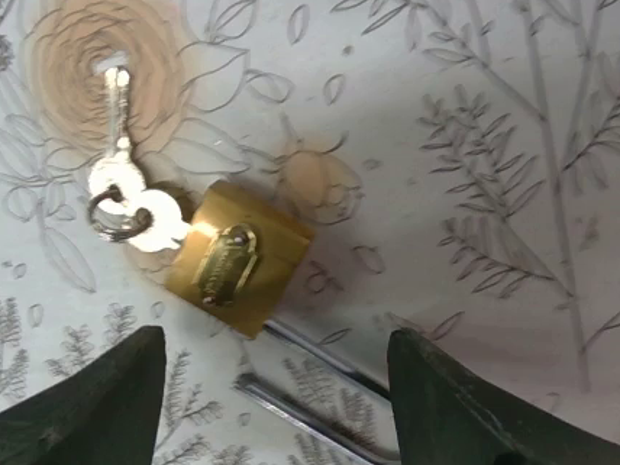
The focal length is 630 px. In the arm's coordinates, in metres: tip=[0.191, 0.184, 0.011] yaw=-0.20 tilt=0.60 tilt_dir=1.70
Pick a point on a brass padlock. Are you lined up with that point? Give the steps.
Brass padlock: pixel (244, 258)
Spot straight below the gripper: (283, 328)
Gap right in the picture ≈ -0.006 m
Gap up in the picture ≈ 0.021 m
Picture right, in the arm's axes = (cos(yaw), sin(yaw)) = (cos(-0.20), sin(-0.20)) = (0.980, -0.199)
Picture up, in the arm's axes = (-sin(yaw), cos(yaw)) = (0.199, 0.980)
Move = gap right × picture right + gap up × picture up = -0.006 × (0.980, -0.199) + 0.021 × (0.199, 0.980) = (-0.002, 0.022) m
New position = tip + move = (0.191, 0.184) + (-0.002, 0.022) = (0.189, 0.206) m
Distance to move = √((-0.002)² + 0.022²) = 0.022 m
Lined up (within 0.02 m)? 0.022 ≥ 0.02, so no
